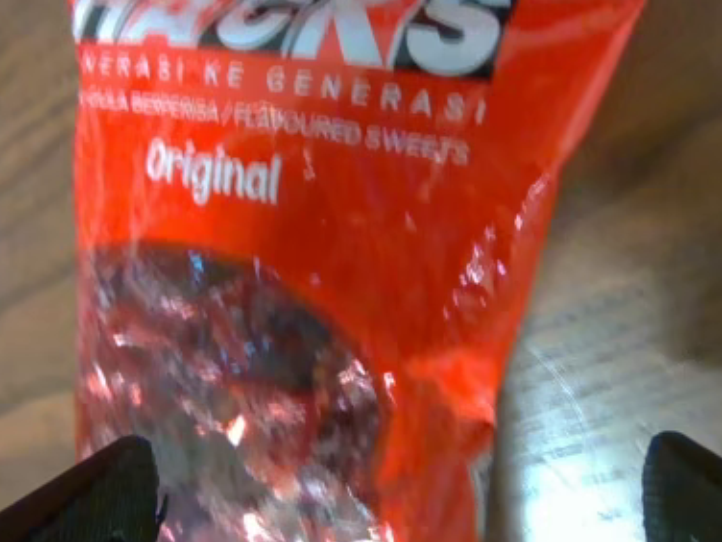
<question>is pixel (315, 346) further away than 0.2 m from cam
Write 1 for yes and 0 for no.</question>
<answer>0</answer>
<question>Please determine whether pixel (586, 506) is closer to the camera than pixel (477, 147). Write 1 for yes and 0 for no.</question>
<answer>0</answer>
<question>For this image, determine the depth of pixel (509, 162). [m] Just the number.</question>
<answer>0.088</answer>
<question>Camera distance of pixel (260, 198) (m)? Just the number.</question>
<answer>0.098</answer>
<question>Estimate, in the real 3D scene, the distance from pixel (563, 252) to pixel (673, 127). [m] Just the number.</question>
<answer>0.028</answer>
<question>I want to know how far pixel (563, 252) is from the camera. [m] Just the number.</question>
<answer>0.113</answer>
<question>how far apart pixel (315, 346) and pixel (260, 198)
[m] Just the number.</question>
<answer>0.025</answer>
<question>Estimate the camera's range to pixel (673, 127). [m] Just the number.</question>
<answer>0.101</answer>
